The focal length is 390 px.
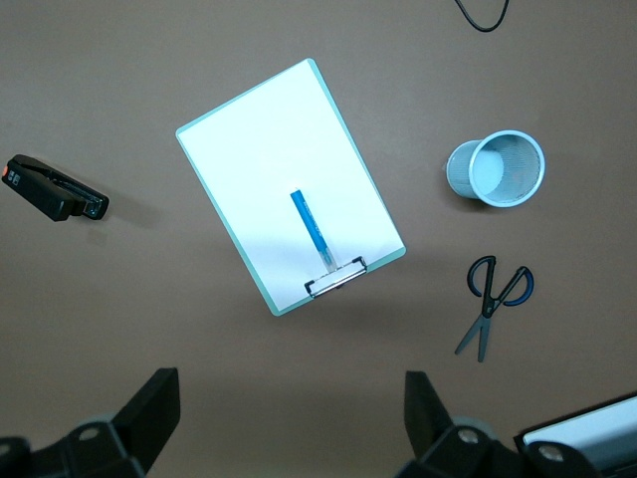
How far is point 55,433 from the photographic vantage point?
62.4cm

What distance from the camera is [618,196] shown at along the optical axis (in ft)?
1.794

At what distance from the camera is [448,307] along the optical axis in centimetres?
57.7

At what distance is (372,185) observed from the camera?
21.79 inches

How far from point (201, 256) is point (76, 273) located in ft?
0.650

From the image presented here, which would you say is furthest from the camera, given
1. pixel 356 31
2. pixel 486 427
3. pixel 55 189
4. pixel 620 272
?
pixel 486 427

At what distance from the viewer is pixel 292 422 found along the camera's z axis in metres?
0.611

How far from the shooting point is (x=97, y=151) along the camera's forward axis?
1.831 feet

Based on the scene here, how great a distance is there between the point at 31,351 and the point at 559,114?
0.871 m

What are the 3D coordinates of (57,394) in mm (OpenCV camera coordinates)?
(-425, 248, 614)

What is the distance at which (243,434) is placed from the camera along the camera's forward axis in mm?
616

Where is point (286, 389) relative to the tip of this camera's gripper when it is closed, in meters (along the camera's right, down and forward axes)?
(-0.044, 0.174, 0.439)

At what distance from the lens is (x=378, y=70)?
1.747 feet

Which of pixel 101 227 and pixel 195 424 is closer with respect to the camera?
pixel 101 227

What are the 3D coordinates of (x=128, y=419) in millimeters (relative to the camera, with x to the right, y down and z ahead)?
(-57, 53, 114)

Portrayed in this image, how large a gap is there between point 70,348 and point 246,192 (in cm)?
37.7

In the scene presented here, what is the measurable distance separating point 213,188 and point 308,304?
0.723 feet

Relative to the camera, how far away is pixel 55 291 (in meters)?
0.590

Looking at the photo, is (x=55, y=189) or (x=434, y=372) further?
(x=434, y=372)

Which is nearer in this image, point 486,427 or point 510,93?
point 510,93

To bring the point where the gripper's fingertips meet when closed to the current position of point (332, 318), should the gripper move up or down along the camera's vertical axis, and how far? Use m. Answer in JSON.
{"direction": "down", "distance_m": 0.057}

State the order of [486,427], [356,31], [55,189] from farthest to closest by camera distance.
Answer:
[486,427] > [356,31] > [55,189]

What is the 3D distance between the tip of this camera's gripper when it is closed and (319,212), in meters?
0.409

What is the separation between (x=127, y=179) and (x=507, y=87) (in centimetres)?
55.7

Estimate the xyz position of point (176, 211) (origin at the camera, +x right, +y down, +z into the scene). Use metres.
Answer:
(-0.213, -0.043, 0.568)

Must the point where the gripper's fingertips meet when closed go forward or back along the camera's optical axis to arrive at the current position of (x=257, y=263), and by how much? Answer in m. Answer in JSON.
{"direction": "forward", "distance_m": 0.410}

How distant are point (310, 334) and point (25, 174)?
44.6 centimetres
